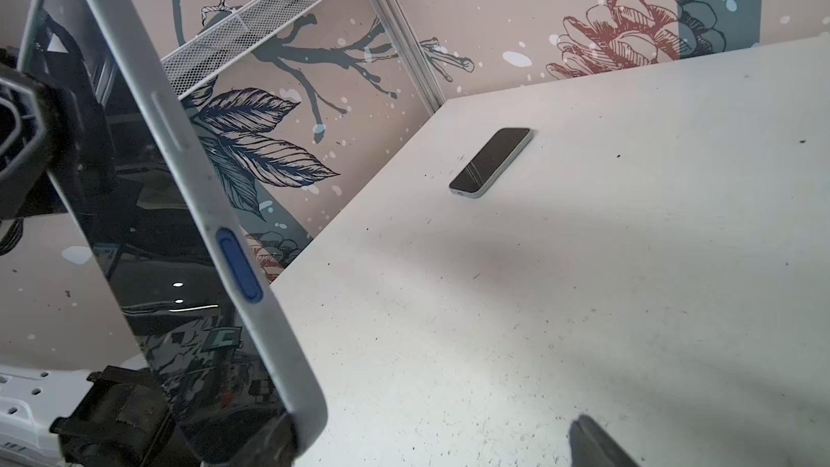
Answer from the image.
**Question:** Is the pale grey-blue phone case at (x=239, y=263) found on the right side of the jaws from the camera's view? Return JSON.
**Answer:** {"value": false}

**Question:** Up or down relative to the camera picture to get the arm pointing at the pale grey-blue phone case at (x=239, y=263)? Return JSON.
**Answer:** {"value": "up"}

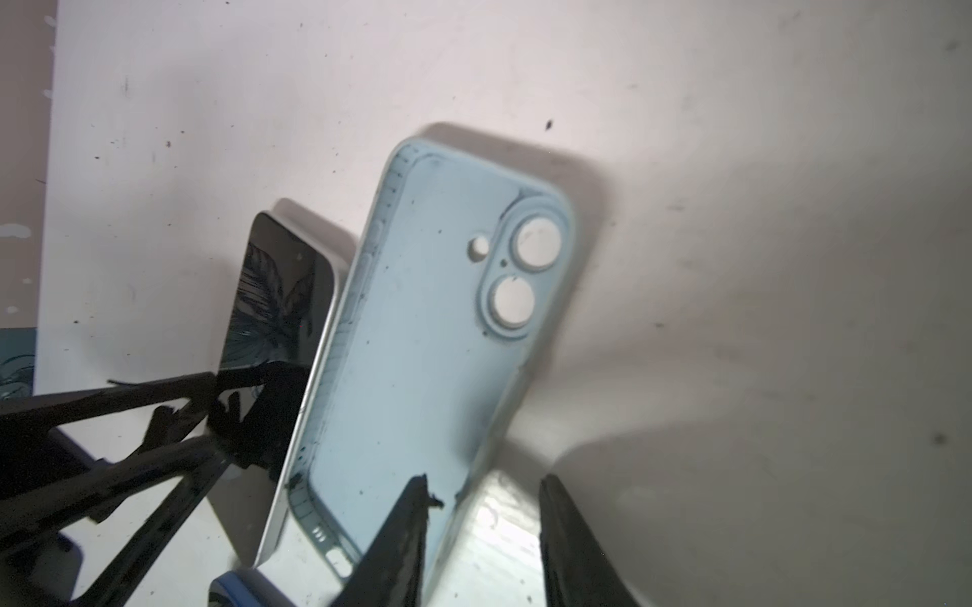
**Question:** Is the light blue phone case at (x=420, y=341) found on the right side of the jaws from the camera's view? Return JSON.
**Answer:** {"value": false}

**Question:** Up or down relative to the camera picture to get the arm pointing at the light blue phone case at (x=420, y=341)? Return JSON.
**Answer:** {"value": "up"}

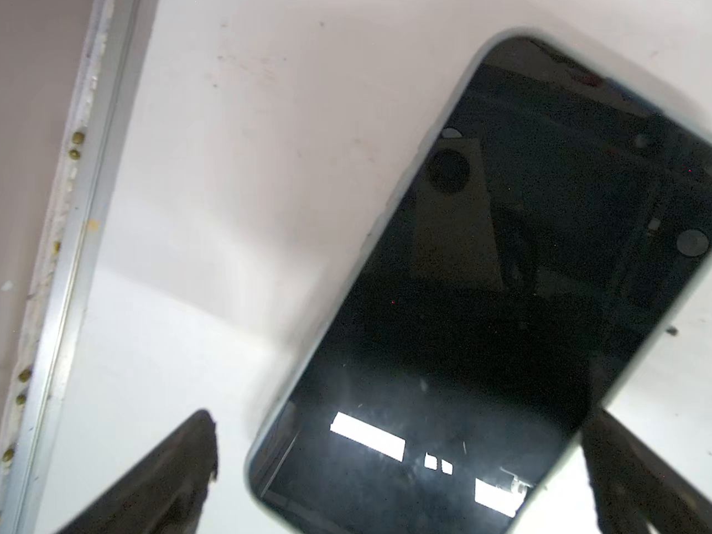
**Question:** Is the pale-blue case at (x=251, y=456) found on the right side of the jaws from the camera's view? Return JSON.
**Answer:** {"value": false}

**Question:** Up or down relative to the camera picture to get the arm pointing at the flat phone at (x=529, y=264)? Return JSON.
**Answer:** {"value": "up"}

